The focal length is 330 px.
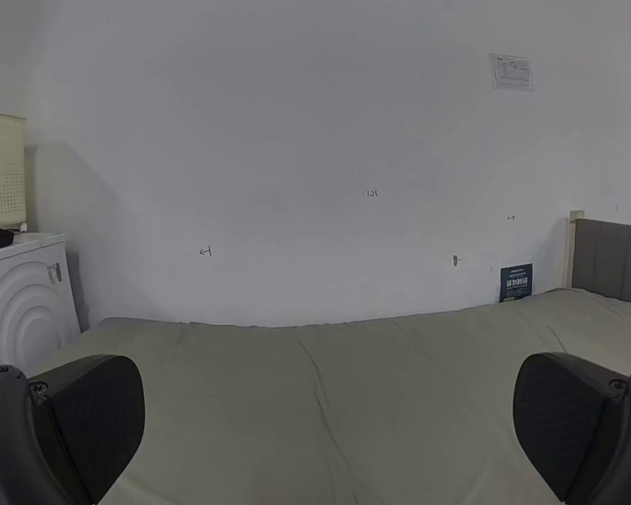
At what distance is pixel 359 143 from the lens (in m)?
1.161

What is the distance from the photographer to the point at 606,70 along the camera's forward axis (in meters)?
1.084

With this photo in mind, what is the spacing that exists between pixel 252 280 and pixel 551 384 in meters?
1.222

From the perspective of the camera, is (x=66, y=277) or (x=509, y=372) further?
(x=66, y=277)

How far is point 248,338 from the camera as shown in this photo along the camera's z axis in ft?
3.547

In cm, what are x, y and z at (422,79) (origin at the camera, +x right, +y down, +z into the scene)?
(42.0, -66.5, 111.1)

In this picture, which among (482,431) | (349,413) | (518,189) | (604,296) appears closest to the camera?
(482,431)

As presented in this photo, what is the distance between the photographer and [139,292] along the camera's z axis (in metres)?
1.262

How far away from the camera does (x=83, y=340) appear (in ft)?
3.119

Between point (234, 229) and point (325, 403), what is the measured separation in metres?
0.734

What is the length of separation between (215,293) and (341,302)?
0.492 meters

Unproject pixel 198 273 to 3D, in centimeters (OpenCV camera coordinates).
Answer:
(-45.8, 9.2, 124.7)

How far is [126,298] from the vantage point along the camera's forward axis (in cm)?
126.8

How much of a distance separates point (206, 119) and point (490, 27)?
1274 mm

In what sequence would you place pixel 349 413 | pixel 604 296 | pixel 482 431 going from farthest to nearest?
pixel 604 296
pixel 349 413
pixel 482 431

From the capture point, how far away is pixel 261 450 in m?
0.573

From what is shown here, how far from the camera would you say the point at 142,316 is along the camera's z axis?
1283 mm

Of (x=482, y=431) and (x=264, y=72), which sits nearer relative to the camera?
(x=482, y=431)

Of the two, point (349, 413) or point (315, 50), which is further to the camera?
point (315, 50)

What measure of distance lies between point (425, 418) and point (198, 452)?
1.508 ft

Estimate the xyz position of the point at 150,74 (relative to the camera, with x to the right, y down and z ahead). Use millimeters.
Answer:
(-687, -689, 1092)

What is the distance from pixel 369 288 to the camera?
1.264m

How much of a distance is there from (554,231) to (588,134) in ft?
1.745
